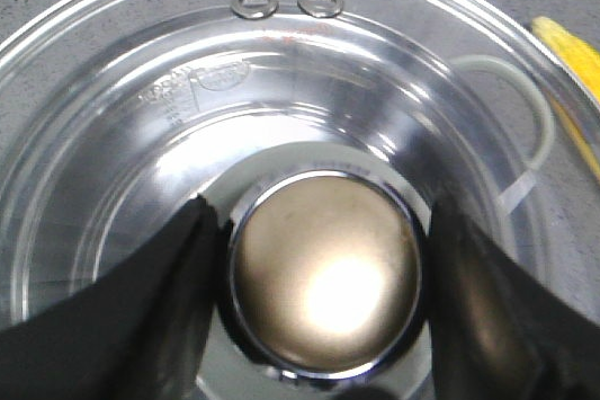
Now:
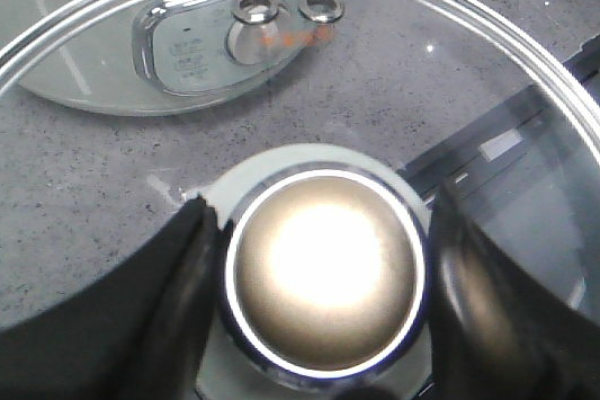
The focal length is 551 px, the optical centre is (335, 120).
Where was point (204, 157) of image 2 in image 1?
out of view
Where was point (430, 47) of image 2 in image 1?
hidden
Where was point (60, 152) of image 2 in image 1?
out of view
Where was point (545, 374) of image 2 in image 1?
on the gripper
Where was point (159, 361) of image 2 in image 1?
on the gripper
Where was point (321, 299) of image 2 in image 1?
moved
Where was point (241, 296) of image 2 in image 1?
moved
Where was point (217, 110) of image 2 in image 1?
out of view
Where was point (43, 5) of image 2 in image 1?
out of view
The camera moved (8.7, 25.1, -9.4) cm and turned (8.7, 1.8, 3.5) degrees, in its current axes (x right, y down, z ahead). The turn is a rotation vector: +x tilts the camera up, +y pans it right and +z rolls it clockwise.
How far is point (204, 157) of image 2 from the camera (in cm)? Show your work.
Same point in image 1: out of view, so can't triangulate
Depth by eye ≈ 35.3 cm
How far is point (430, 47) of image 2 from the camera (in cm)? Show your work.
Same point in image 1: hidden, so can't triangulate
Depth by eye ≈ 42.8 cm
